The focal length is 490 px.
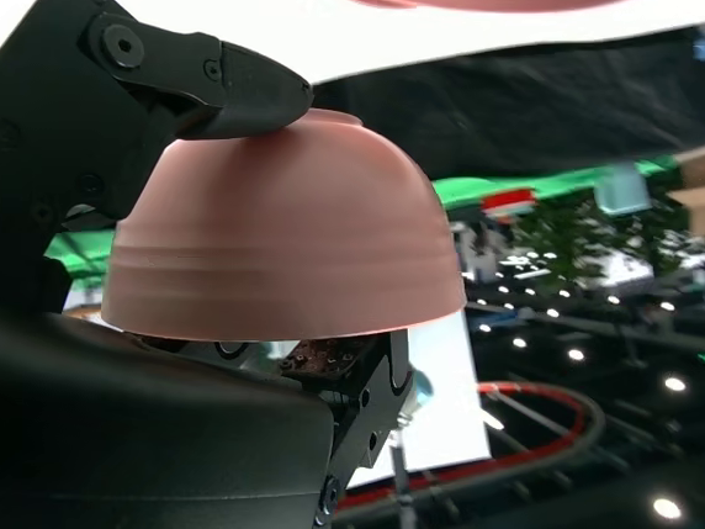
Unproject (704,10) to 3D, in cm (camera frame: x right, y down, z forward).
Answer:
(36.3, -26.2, 51.2)

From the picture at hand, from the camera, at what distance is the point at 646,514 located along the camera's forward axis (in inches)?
124.81

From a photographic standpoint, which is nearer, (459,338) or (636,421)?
(459,338)

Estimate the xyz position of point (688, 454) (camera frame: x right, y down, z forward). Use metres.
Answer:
(2.476, 1.401, 3.566)

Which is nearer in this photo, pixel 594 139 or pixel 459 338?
pixel 594 139

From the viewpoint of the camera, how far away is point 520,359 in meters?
5.587

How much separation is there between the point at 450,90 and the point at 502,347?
17.295ft

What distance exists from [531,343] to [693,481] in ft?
7.504

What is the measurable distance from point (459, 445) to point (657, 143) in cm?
162.5

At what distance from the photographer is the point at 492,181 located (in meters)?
0.851

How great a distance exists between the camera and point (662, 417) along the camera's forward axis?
405.9 cm

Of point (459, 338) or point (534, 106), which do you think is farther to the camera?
point (459, 338)

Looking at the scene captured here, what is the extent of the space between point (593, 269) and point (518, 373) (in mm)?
2479

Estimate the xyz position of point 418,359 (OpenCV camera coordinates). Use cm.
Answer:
(28.0, 40.5, 207.1)

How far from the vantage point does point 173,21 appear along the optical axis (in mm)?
325

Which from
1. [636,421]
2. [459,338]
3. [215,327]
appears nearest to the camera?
[215,327]

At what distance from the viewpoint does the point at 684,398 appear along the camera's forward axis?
4.191 meters

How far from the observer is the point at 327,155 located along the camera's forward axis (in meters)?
0.118

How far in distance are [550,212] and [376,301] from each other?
140.22 inches

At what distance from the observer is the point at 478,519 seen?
11.976ft

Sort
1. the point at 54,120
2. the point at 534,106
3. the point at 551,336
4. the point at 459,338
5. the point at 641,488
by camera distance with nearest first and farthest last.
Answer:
1. the point at 54,120
2. the point at 534,106
3. the point at 459,338
4. the point at 641,488
5. the point at 551,336

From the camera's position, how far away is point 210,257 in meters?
0.110

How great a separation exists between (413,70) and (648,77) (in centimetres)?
42.2
